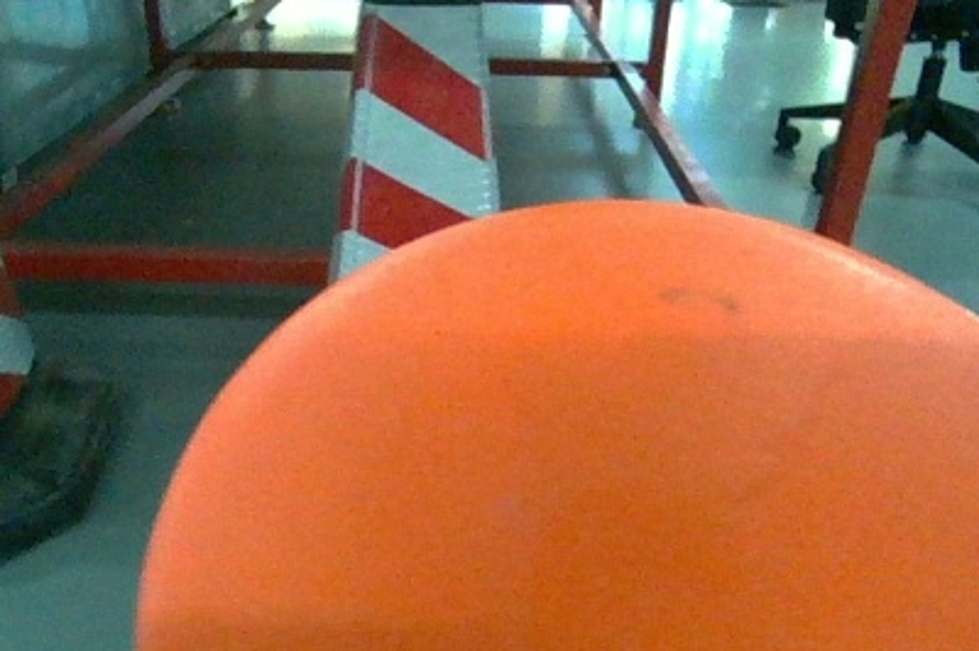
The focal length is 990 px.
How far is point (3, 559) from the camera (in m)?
0.998
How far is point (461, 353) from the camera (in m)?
0.082
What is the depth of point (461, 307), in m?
0.086
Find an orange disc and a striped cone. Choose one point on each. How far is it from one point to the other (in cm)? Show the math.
Orange disc: pixel (647, 605), depth ≈ 6.9 cm
Striped cone: pixel (419, 177), depth ≈ 94.6 cm
Offset in the image plane ≈ 25.4 cm
Depth offset = 94.6 − 6.9 = 87.7 cm
Straight-line distance = √(offset in the image plane² + depth offset²) = √(25.4² + 87.7²) = 91.3 cm
